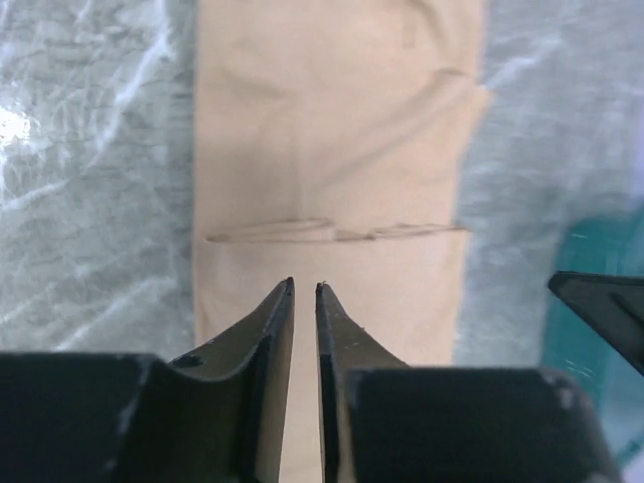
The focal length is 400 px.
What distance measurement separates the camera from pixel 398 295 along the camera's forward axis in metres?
0.342

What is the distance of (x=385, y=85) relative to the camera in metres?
0.292

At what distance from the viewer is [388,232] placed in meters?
0.322

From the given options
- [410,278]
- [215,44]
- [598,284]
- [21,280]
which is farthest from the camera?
[410,278]

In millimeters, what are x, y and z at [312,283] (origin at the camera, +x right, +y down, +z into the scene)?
(-6, 29, 289)

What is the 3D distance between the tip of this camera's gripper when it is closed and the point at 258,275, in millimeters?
120

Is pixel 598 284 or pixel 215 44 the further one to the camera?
pixel 598 284

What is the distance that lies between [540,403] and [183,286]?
0.755ft

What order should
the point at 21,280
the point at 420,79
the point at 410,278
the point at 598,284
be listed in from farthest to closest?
the point at 410,278 → the point at 420,79 → the point at 598,284 → the point at 21,280

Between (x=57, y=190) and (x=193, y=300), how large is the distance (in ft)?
0.310

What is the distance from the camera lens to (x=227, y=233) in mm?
247

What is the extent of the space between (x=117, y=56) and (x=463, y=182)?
289mm

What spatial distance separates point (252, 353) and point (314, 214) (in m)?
0.204

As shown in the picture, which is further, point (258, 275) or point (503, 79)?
point (503, 79)

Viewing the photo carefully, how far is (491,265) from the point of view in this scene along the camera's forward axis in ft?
1.348

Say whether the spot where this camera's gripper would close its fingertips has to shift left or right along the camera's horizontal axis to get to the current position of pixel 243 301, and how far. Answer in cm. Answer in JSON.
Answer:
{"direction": "left", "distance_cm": 4.6}

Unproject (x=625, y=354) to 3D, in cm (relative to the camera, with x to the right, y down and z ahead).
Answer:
(18.4, 6.7, 23.5)

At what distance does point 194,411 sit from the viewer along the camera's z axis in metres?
0.045

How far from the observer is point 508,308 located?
0.445m

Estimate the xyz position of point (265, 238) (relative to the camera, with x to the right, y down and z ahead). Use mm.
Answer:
(-37, -3, 262)

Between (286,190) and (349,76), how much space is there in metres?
0.093

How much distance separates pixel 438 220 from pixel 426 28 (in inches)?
6.14

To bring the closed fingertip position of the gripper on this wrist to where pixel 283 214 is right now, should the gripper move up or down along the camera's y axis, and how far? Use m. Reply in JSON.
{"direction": "up", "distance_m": 0.037}

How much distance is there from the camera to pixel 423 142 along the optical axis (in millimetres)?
324

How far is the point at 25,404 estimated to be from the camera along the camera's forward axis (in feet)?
0.104

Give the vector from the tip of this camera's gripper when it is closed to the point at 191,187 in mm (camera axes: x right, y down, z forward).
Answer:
(-69, -51, 81)

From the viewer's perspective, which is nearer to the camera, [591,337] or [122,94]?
[122,94]
